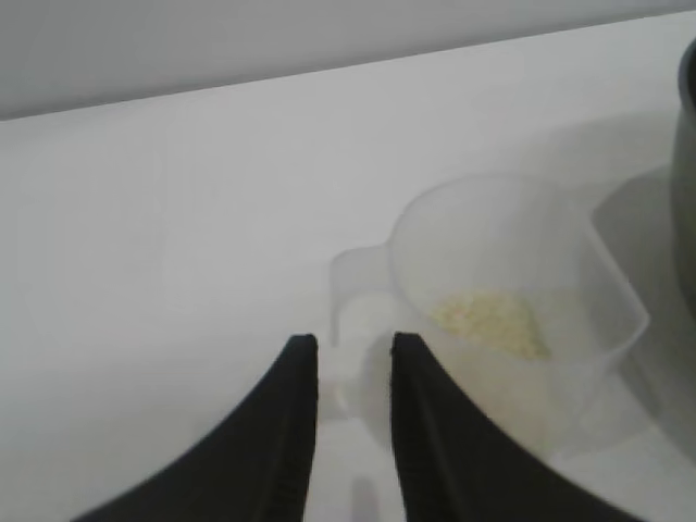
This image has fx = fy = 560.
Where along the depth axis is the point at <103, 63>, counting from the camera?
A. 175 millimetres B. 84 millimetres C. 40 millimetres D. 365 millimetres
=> D
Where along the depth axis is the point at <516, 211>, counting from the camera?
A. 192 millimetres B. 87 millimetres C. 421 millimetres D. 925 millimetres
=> A
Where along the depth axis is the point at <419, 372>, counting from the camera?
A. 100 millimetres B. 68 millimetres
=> A
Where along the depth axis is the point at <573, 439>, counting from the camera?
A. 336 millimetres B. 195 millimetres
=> B
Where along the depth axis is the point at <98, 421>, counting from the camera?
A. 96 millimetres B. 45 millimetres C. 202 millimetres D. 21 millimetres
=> C
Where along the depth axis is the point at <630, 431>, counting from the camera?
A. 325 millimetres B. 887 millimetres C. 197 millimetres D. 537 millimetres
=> C
